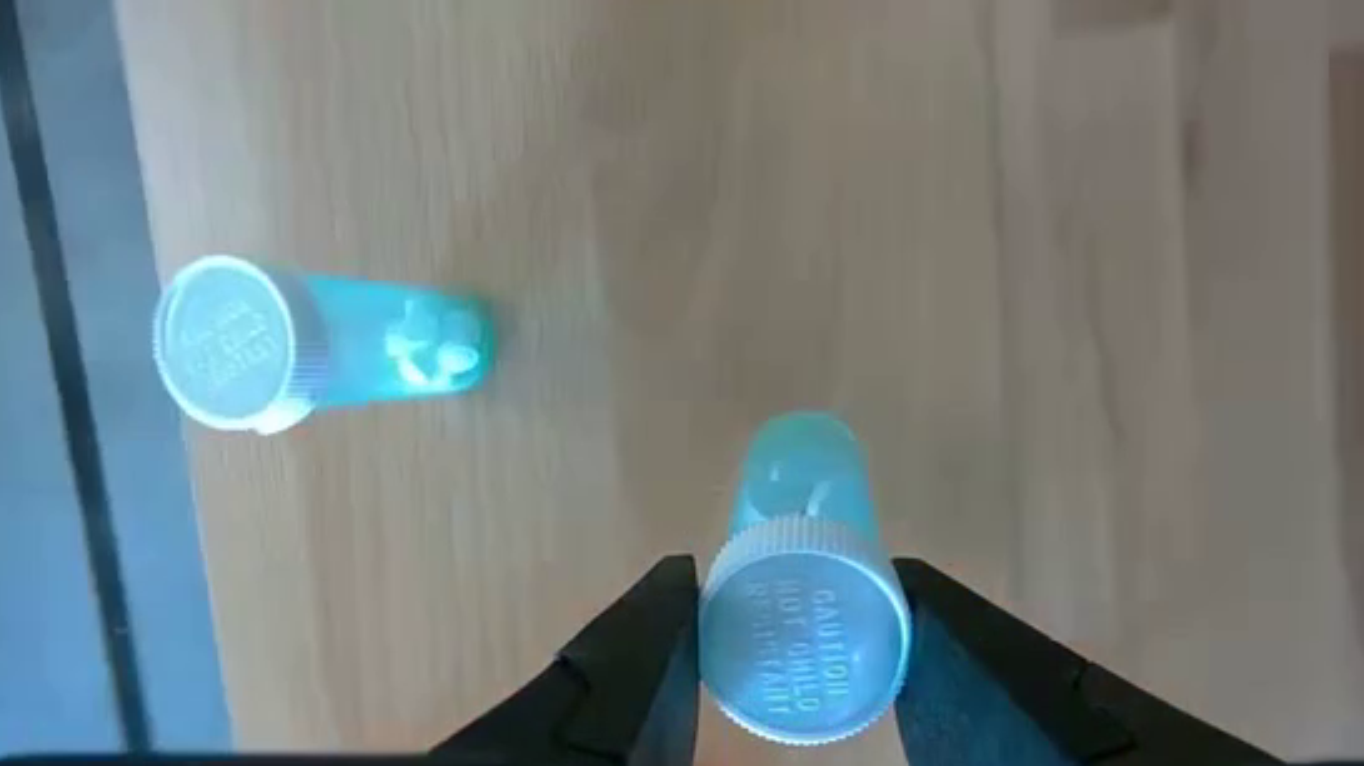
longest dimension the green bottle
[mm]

61

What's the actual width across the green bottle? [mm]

24

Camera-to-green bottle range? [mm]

122

